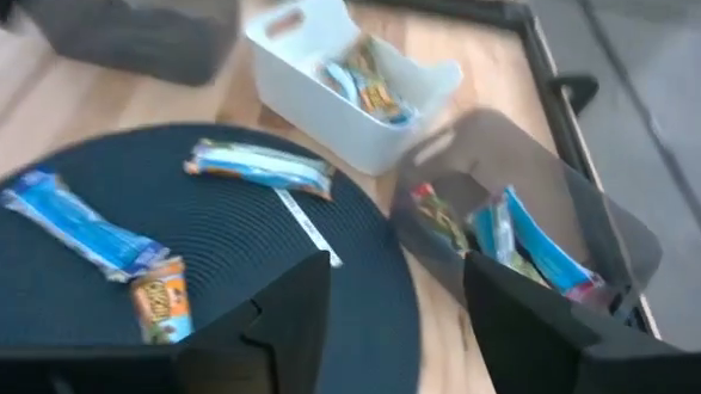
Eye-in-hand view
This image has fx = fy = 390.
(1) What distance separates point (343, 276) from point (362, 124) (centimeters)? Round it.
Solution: 13 cm
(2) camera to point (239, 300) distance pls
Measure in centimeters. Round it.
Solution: 31 cm
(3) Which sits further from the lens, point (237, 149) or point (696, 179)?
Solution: point (696, 179)
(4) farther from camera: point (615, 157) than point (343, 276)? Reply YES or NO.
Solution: YES
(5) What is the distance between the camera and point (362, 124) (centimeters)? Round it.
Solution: 35 cm
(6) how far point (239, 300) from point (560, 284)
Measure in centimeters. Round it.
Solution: 28 cm
